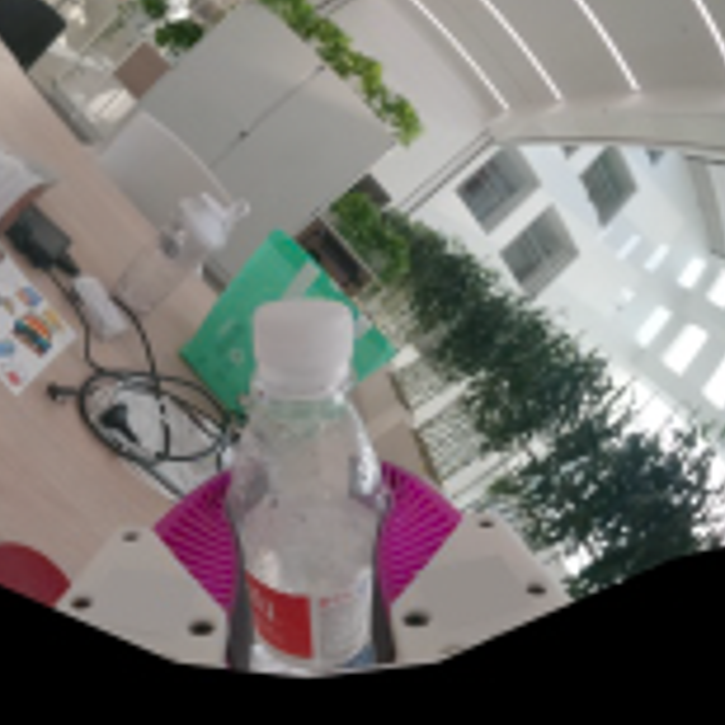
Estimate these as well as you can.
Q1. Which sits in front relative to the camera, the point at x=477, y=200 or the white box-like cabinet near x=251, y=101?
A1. I'd say the white box-like cabinet near x=251, y=101.

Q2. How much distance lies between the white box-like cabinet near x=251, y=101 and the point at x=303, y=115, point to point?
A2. It comes to 1.1 ft.

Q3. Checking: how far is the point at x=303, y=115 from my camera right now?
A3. Its depth is about 7.4 ft.

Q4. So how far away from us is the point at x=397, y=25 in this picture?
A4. It's roughly 16.3 ft from the lens.

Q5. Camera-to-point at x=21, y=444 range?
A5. 0.8 ft.

